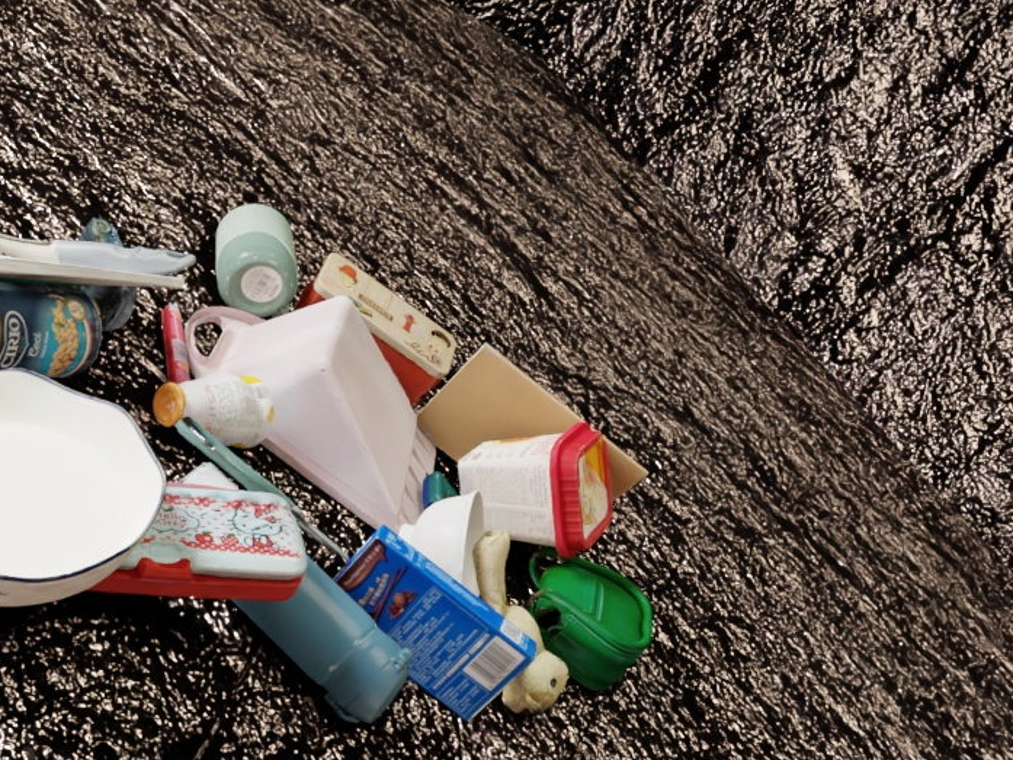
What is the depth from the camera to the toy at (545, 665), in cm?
112.0
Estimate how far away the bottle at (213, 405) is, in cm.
111.8
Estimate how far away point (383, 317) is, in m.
1.37
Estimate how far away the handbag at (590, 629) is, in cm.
125.1
